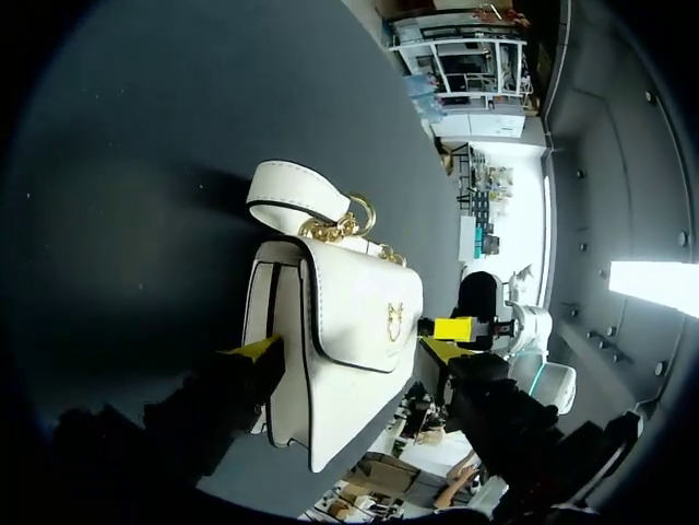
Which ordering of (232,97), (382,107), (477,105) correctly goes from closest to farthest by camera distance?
(232,97) → (382,107) → (477,105)

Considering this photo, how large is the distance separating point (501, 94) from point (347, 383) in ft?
15.701

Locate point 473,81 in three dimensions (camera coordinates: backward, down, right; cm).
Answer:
(-260.2, -303.1, 210.5)

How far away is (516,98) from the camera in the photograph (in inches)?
106.80

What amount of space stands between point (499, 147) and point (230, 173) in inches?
235.63

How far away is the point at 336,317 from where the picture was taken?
115 mm

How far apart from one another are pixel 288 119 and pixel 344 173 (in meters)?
0.079

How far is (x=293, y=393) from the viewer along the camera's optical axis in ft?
0.338

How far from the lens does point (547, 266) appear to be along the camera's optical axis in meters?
3.771

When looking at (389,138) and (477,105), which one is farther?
(477,105)

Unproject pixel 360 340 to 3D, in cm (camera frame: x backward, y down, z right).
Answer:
(-13.5, 4.9, 0.7)

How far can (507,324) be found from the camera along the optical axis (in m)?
0.240

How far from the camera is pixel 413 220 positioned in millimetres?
404

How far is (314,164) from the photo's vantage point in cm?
16.8

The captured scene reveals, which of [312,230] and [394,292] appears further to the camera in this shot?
[394,292]

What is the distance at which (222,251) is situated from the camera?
4.41 inches

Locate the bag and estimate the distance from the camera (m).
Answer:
(351, 318), 0.126 m

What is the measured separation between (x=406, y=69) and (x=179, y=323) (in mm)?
4184
